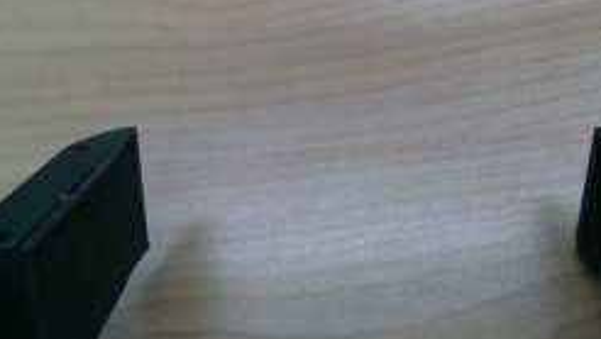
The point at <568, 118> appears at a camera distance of 112 mm.
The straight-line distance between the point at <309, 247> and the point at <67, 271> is 48 mm.
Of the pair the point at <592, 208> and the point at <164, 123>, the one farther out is the point at <164, 123>.
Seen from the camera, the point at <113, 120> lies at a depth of 124 mm.
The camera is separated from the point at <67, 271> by 70 mm.
